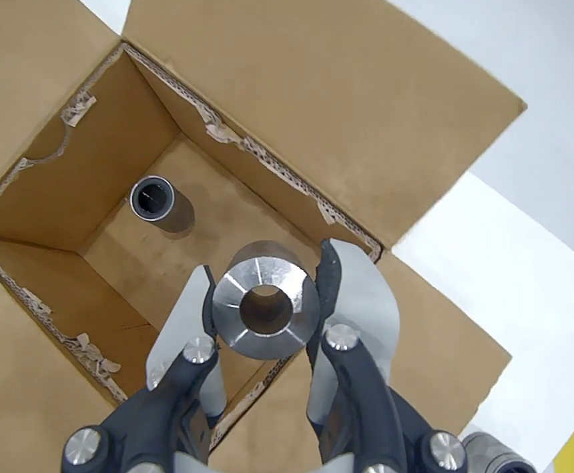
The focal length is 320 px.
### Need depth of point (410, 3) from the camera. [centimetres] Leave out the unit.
119.3

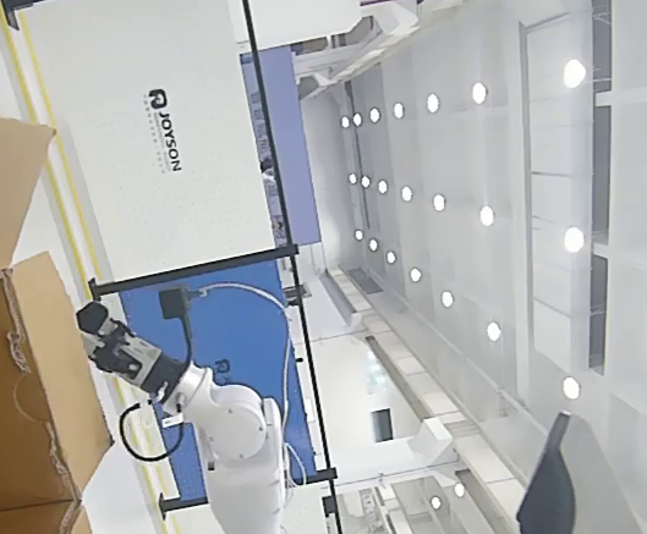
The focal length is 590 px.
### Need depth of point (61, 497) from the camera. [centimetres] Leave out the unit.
50.9

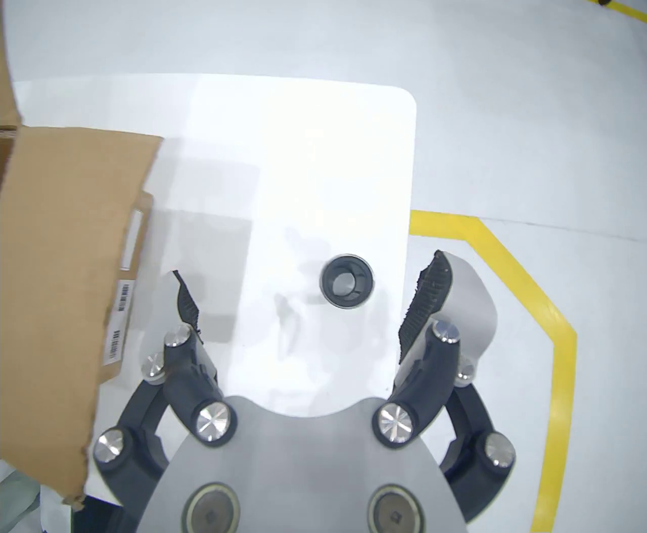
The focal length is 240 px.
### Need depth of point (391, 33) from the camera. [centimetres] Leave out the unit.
102.4

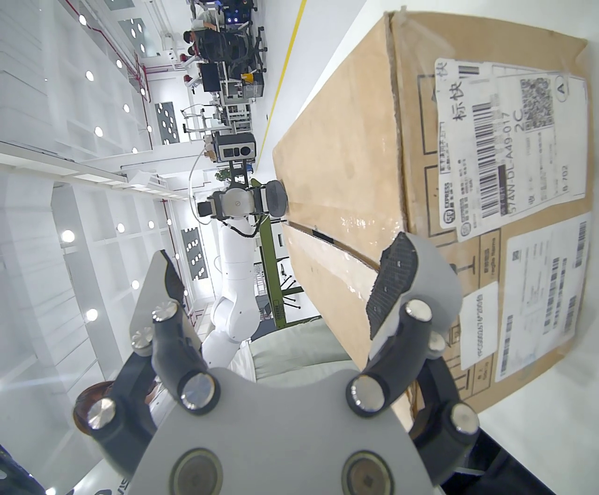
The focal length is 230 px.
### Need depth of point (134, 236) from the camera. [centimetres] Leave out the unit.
564.4

